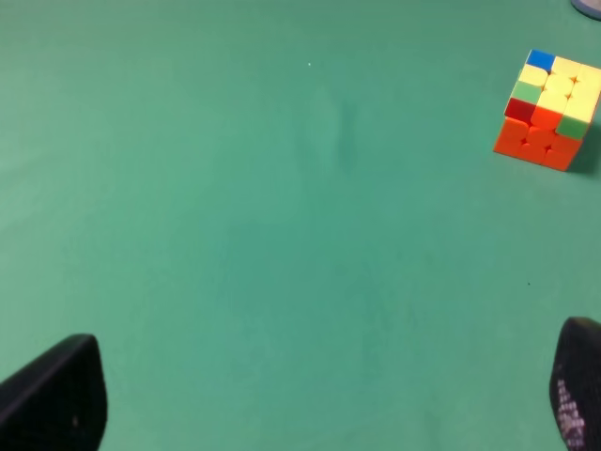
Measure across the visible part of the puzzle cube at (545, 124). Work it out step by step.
Real size ≈ 7.3 cm
Edge pixels: (534, 162), (566, 59)
Apparent size = √((566 - 534)² + (162 - 59)²) = 108 px
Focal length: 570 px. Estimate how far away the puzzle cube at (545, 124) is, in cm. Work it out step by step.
Depth = focal length × real size / apparent size = 570 × 7.3 / 108 = 38.5 cm
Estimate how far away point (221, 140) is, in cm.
44.3
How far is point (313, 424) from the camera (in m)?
0.348
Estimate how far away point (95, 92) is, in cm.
46.7
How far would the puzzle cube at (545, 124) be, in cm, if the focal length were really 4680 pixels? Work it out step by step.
Depth = focal length × real size / apparent size = 4680 × 7.3 / 108 = 316.3 cm
